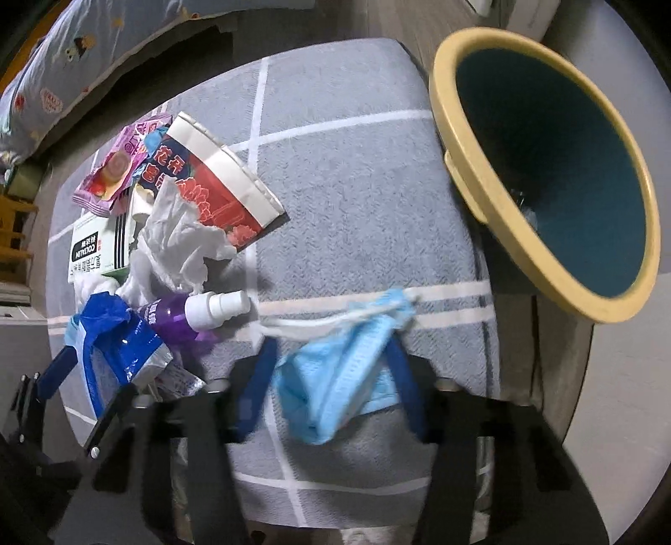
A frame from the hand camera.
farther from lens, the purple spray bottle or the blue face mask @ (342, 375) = the purple spray bottle
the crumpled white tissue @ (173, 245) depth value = 11.4 centimetres
